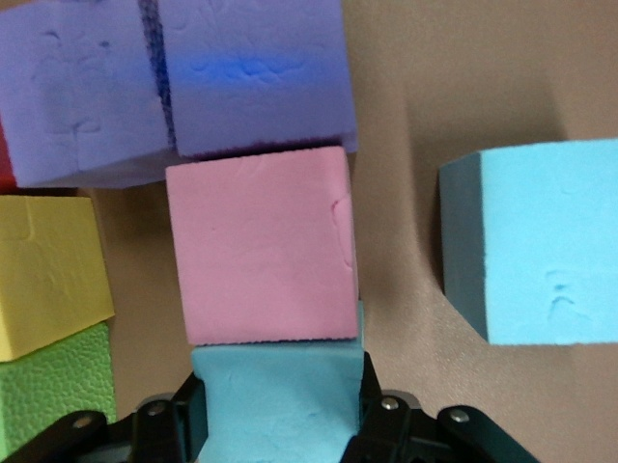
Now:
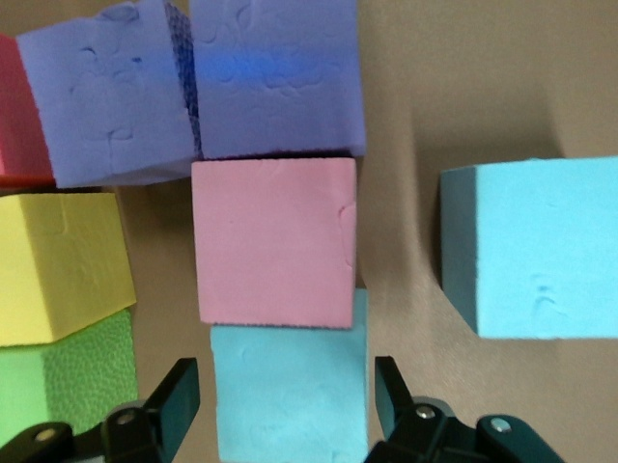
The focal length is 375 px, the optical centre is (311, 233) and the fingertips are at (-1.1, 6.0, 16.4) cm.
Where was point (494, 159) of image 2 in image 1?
[499, 145]
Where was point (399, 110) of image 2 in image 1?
[392, 102]
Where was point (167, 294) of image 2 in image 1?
[148, 306]
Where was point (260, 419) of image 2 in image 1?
[247, 453]
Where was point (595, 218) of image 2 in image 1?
[615, 206]
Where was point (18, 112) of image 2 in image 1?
out of view
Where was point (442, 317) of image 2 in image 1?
[446, 325]
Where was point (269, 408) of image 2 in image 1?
[258, 441]
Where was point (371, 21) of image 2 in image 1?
[360, 8]
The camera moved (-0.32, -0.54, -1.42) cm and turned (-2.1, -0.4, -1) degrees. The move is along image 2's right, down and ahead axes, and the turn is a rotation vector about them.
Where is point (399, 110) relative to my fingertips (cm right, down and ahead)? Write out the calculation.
Match in image 1: (392, 102)
Lens distortion: small
Without the rotation = (392, 102) rotated by (2.1, 0.4, 1) degrees = (398, 88)
Parallax in y = 88 − 110 = -22 px
Pixels from centre = 88 − 233 = -145 px
Depth = (focal length × move down − pixels from centre × move ahead) ÷ parallax = (375 × (-0.54) − (-145) × (-1.42)) ÷ (-22) = (-202.5 − 205.9) ÷ (-22) = -408.4 ÷ (-22) = 18.6 cm
Right of the camera = (x − centre x) × depth ÷ focal length = (399 − 311) × 18.6 ÷ 375 = 4.4 cm
Down from the camera = (y − centre y) × depth ÷ focal length = (110 − 233) × 18.6 ÷ 375 = -6.1 cm
Offset = (right, down, depth) − fingertips = (4.4, -6.1, 18.6) − (-1.1, 6.0, 16.4) = (5.5, -12.1, 2.2) cm
Would closing now pinch that exact spot? no
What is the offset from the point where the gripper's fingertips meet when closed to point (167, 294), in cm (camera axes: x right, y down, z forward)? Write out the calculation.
Match in image 1: (148, 306)
Lens distortion: small
Without the rotation = (148, 306) rotated by (2.1, 0.4, 1) degrees = (151, 289)
Parallax in x = 151 − 167 = -16 px
Pixels from centre = 151 − 311 = -160 px
Depth = (focal length × move right − pixels from centre × move ahead) ÷ parallax = (375 × (-0.32) − (-160) × (-1.42)) ÷ (-16) = (-120 − 227.2) ÷ (-16) = -347.2 ÷ (-16) = 21.7 cm
Right of the camera = (x − centre x) × depth ÷ focal length = (167 − 311) × 21.7 ÷ 375 = -8.3 cm
Down from the camera = (y − centre y) × depth ÷ focal length = (294 − 233) × 21.7 ÷ 375 = 3.5 cm
Offset = (right, down, depth) − fingertips = (-8.3, 3.5, 21.7) − (-1.1, 6.0, 16.4) = (-7.2, -2.5, 5.3) cm
Would closing now pinch that exact spot? no
